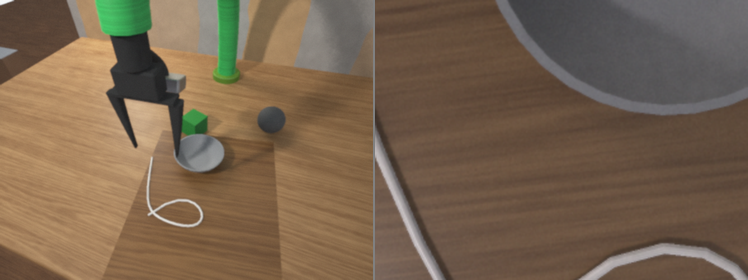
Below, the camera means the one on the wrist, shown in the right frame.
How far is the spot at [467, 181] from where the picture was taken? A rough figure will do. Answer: 204mm
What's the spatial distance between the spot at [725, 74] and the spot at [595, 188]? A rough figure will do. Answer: 59mm
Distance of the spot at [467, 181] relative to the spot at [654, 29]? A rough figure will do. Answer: 81mm
